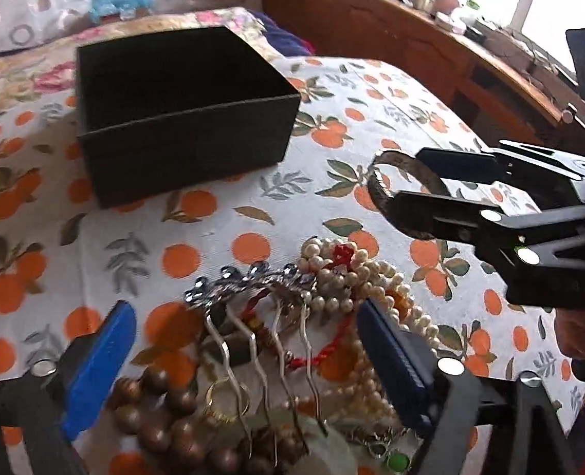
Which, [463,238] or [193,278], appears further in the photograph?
[193,278]

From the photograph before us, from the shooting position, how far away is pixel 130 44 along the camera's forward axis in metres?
0.19

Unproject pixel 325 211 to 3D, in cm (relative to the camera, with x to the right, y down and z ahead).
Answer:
(2.1, -1.7, 20.3)

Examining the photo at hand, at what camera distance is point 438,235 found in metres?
0.13

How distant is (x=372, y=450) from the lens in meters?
0.13

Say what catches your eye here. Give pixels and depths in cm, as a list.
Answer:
- wooden cabinet (402, 23): 111.5 cm
- open black box (186, 115): 14.2 cm
- silver hair comb (251, 284): 14.9 cm

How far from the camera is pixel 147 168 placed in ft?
0.51

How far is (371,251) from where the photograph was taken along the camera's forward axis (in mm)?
194

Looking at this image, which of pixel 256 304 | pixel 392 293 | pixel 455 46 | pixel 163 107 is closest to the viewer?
pixel 256 304

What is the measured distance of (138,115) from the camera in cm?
21.6

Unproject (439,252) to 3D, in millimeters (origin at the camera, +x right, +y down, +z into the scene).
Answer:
(105, 12, 209)

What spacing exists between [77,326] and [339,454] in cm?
13.9

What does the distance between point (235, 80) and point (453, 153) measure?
6.79 inches

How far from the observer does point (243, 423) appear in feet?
0.40

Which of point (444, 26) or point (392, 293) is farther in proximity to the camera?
point (444, 26)

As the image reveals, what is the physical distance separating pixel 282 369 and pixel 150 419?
64 millimetres

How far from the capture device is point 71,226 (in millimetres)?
150

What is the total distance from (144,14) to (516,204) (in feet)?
6.08
